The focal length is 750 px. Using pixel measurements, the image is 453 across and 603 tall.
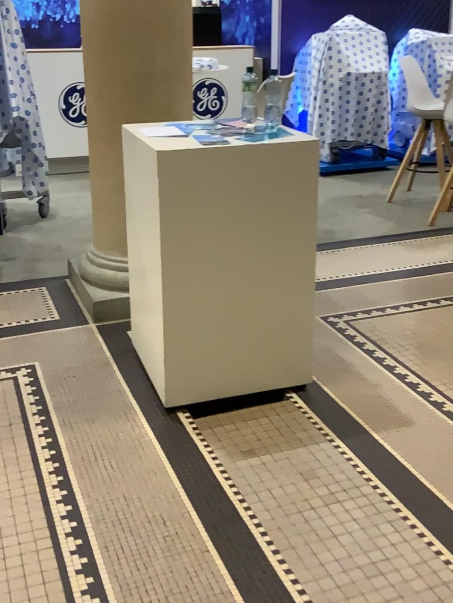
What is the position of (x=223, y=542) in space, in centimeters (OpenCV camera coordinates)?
(-1, 67, 218)

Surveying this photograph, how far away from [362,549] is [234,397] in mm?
899

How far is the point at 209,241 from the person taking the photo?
265 centimetres

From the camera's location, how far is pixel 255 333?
2843 millimetres

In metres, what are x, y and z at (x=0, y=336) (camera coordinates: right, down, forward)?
(-1.03, 0.16, 3.46)

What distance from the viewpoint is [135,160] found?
2.83 metres

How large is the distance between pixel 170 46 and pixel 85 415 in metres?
1.75

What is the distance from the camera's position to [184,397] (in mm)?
2836

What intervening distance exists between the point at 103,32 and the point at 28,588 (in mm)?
2329

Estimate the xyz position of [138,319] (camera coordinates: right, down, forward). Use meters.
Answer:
(-0.36, 0.07, 3.09)

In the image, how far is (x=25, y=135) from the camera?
4.88m

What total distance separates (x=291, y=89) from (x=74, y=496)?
5.82 feet

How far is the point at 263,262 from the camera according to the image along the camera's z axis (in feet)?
9.01

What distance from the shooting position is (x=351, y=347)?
335 centimetres

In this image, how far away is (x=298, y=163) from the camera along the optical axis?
2.65 m

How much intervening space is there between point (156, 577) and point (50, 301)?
2.07 meters

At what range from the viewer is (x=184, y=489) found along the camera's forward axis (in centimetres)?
240
